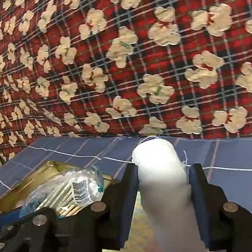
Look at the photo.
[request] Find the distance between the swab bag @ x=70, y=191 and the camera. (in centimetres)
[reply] About 16.4 centimetres
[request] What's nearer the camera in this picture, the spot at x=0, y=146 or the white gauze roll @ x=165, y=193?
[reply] The white gauze roll @ x=165, y=193
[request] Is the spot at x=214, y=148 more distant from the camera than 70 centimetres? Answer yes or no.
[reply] No
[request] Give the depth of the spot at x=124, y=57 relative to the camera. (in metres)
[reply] About 0.388 metres
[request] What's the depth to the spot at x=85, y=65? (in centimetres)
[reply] About 43.9 centimetres
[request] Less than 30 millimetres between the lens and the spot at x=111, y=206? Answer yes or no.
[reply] No
